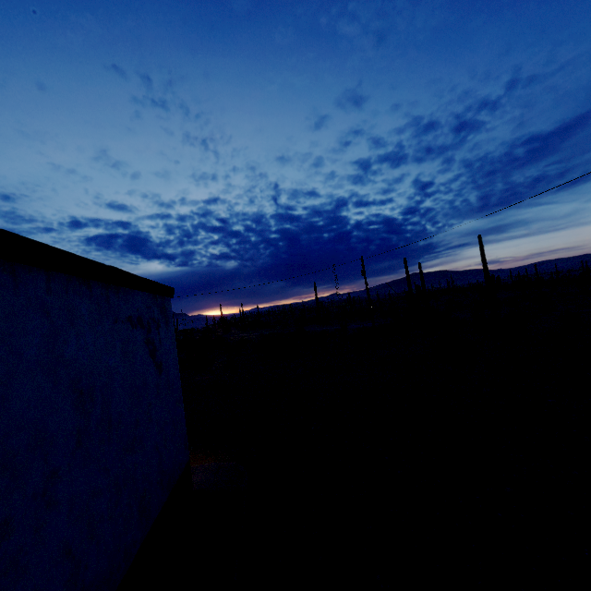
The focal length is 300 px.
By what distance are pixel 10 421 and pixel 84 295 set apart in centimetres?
176

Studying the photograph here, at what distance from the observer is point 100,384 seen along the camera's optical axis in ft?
13.2

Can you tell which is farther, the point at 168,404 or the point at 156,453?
the point at 168,404

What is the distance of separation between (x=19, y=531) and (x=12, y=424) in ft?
2.98

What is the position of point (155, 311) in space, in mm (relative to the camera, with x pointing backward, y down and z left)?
(-6406, 350, 3033)

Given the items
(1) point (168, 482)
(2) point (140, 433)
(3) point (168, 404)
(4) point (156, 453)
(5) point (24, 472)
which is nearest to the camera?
(5) point (24, 472)

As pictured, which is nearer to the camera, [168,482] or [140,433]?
[140,433]

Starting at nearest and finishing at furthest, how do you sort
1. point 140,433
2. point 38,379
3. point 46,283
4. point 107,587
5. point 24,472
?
point 24,472
point 38,379
point 46,283
point 107,587
point 140,433

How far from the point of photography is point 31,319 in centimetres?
301

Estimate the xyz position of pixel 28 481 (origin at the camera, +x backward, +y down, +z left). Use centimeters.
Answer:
(-271, 170, 245)

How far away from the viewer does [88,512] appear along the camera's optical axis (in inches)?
135

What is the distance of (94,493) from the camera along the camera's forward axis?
3.60m

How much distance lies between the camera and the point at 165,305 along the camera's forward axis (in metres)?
7.12

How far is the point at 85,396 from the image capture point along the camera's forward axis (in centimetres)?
368

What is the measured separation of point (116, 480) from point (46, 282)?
2846mm

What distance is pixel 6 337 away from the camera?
2695 millimetres

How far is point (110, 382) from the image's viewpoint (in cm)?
427

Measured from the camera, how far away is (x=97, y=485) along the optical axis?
3.67 m

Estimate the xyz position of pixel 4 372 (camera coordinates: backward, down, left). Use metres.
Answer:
(-2.62, 0.68, 2.58)

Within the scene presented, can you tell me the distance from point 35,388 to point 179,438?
4.52m

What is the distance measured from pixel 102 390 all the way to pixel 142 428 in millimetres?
1418

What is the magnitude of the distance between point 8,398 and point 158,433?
350 cm

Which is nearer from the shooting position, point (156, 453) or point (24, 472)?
point (24, 472)
